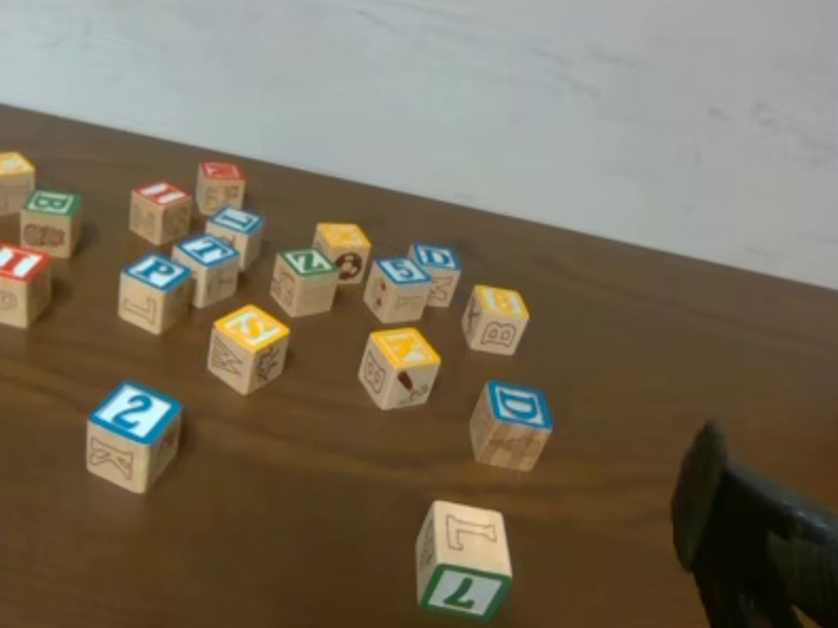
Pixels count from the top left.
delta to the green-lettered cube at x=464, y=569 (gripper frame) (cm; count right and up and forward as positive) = (5.3, -13.9, 12.0)
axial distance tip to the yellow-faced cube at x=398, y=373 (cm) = 23.4
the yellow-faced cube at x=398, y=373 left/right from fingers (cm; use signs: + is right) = 3.8
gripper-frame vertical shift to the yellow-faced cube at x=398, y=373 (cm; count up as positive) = -12.2
